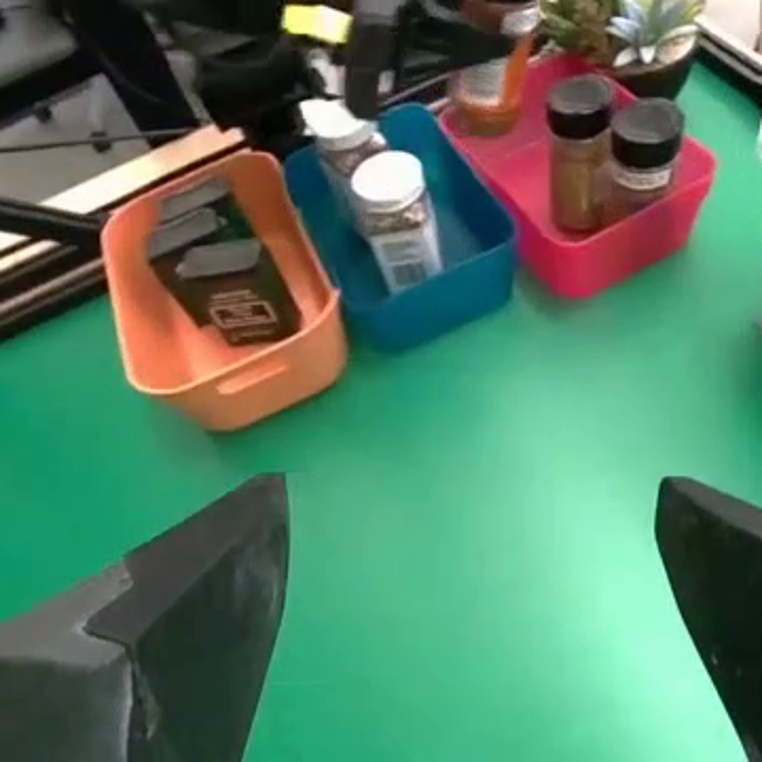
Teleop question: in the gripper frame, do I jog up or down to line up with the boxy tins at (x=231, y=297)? down
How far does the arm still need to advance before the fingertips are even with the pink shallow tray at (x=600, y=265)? 14.7 inches
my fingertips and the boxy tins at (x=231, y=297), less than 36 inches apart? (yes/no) yes
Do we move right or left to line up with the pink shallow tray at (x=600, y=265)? right
